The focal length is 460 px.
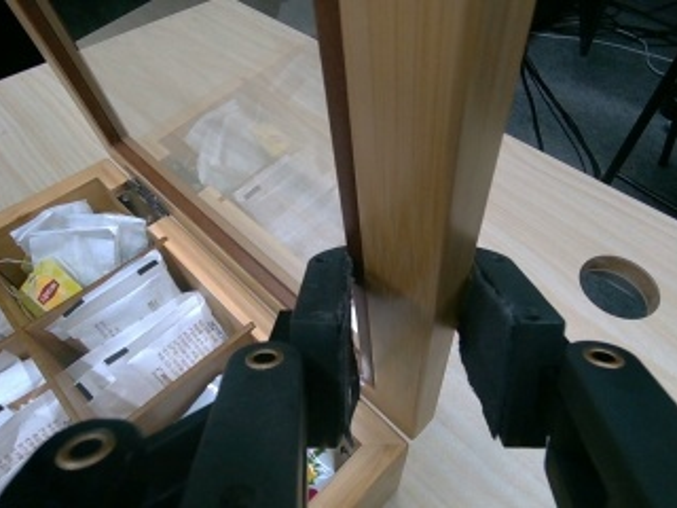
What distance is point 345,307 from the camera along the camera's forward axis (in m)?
0.081

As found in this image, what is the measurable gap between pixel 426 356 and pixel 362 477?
0.078 m

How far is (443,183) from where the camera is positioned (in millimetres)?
65

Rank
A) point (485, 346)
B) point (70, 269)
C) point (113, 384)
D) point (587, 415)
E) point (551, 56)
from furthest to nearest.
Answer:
point (551, 56) → point (70, 269) → point (113, 384) → point (485, 346) → point (587, 415)

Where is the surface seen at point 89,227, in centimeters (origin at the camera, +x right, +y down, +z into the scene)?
(-12.5, -1.3, 23.8)

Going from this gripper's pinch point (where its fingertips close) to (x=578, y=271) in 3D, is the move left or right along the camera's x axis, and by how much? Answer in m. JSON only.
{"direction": "right", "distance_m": 0.144}

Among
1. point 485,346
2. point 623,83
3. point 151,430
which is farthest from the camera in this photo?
point 623,83

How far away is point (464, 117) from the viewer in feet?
0.190

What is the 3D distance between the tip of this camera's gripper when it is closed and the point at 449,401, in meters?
0.160

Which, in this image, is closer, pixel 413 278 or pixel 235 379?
pixel 235 379

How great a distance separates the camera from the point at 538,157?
0.368 m

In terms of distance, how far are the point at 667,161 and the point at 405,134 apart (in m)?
1.471

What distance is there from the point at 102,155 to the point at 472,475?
364 millimetres

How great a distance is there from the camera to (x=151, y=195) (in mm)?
248

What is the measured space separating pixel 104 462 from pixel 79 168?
384 mm

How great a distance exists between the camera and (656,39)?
5.514ft

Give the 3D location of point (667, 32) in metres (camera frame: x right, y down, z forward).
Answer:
(1.267, -0.852, 1.685)

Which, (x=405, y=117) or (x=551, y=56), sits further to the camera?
(x=551, y=56)

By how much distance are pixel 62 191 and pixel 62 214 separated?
1.6 cm

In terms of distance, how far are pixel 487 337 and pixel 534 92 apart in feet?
5.416

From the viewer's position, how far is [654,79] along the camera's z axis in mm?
1520

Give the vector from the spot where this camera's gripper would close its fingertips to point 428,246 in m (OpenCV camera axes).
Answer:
(0.000, -0.010, -0.035)

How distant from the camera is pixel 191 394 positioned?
188 mm

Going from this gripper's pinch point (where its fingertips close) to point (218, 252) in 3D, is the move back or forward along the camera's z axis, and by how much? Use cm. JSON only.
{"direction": "forward", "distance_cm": 10.4}

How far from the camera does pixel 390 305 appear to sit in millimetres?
98

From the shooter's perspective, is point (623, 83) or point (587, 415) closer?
point (587, 415)

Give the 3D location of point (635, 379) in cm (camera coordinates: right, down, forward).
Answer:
(4.2, 1.8, 6.1)
